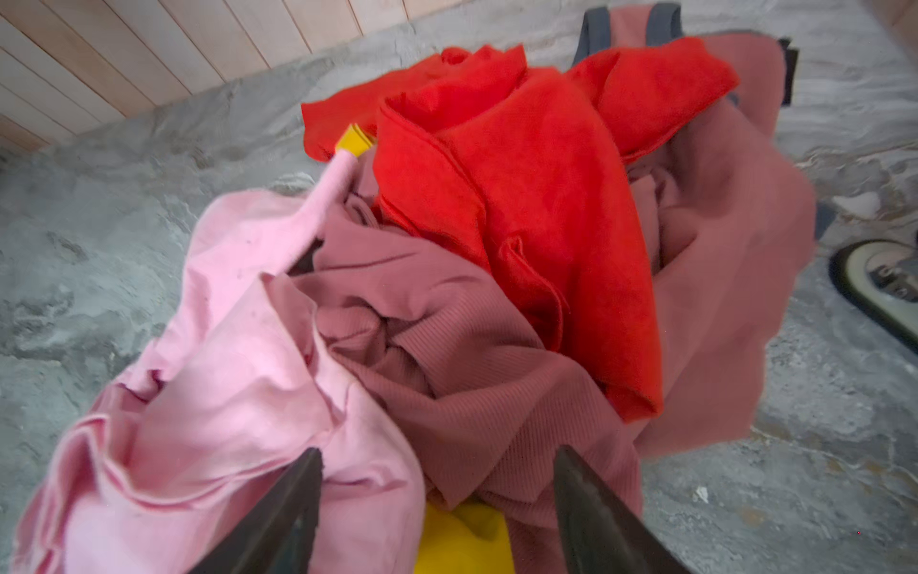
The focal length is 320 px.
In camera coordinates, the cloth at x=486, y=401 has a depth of 4 inches.
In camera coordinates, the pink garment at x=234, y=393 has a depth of 5 inches.
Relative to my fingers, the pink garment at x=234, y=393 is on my left.
